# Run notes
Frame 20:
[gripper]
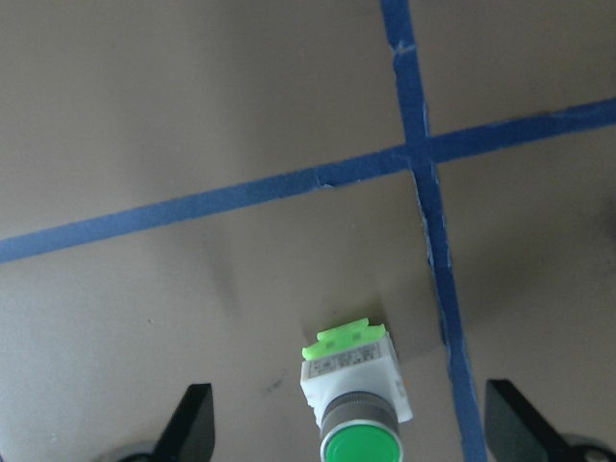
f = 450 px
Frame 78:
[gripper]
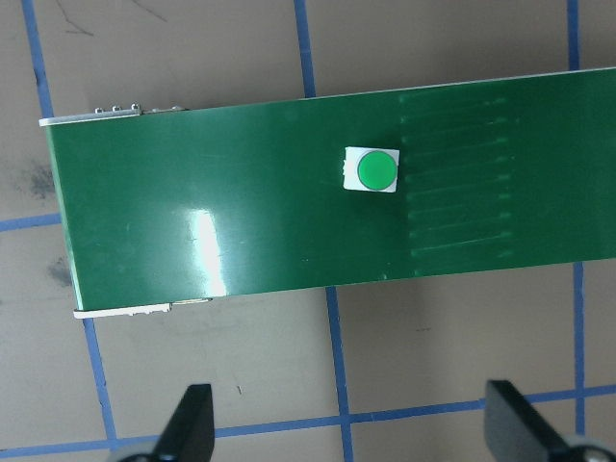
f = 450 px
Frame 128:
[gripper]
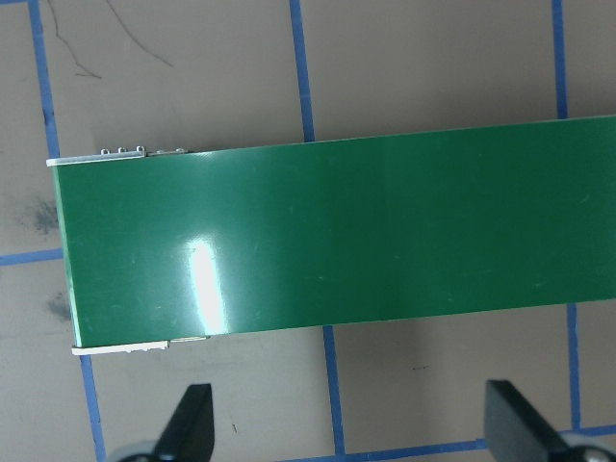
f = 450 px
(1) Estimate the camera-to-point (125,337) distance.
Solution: 0.369 m
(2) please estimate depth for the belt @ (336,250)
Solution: 0.367 m
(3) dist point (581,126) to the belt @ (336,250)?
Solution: 0.224 m
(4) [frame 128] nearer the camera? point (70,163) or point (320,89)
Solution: point (70,163)
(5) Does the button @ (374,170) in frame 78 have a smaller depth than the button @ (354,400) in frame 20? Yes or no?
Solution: no
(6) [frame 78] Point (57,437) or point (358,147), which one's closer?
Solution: point (358,147)
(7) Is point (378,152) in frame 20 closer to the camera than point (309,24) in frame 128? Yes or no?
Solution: yes
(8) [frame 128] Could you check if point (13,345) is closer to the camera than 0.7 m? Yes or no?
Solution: yes
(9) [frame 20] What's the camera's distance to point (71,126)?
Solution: 0.179 m
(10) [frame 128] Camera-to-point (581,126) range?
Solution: 0.361 m
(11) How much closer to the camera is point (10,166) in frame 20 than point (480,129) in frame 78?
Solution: 0.166 m
